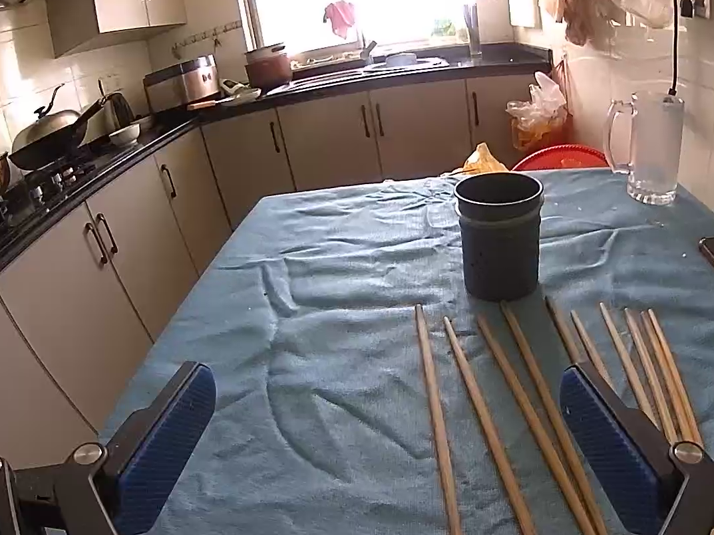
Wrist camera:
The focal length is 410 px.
[request] Give the pixel coordinates of a dark round utensil holder.
[reply] (498, 236)
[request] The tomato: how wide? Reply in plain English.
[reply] This photo doesn't show any tomato.
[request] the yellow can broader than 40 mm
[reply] This image doesn't seem to have a yellow can in it.
